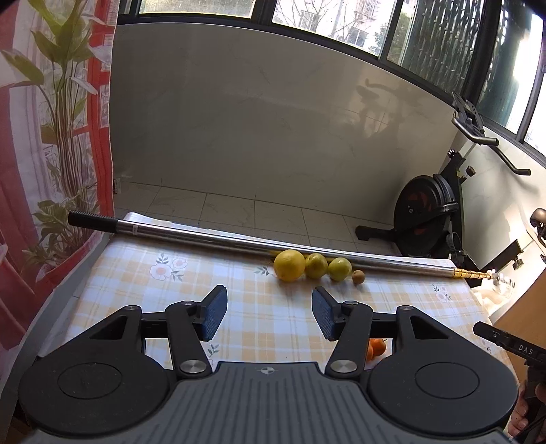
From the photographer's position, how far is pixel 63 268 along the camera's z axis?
613mm

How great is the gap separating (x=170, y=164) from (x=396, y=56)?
153.5cm

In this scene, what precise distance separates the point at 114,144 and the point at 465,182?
2.12m

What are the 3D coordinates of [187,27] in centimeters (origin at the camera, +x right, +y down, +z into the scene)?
(-39.7, -100.8, 91.9)

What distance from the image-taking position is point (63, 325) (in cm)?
66.7

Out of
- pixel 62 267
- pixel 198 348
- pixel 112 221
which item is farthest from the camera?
pixel 62 267

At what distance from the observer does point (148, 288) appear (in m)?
0.38

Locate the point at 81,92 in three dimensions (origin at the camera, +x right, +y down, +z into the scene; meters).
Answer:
(-0.522, -0.386, 0.489)

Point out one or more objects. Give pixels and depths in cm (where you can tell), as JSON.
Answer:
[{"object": "red plant banner", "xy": [51, 137]}, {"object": "small brown fruit", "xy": [357, 276], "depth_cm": 48.8}, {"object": "yellow checked cloth", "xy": [171, 290], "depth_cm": 38.5}, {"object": "metal pole", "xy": [239, 241], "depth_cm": 48.2}, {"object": "exercise bike", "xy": [427, 219], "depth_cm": 118.2}]

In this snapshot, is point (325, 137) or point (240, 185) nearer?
point (325, 137)

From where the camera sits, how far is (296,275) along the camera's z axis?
44.7cm

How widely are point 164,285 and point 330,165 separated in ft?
4.19

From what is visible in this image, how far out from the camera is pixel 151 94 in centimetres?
112.4

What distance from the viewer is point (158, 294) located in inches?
14.65

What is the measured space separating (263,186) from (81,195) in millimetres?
1053

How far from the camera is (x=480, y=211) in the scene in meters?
1.08

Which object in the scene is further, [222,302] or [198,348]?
[222,302]

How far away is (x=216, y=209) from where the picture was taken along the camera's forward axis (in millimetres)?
1420
